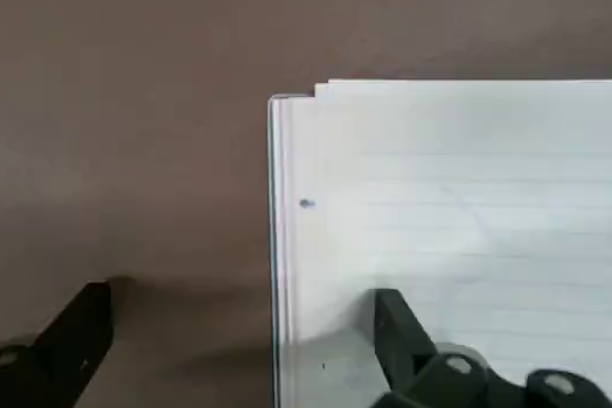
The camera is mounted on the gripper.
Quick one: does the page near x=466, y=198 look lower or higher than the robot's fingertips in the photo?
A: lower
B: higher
B

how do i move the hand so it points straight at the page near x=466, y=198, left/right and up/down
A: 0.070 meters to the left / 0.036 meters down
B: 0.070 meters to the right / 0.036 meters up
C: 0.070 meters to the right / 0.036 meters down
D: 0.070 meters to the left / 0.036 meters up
B

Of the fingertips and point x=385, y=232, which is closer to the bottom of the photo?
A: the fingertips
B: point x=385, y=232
A

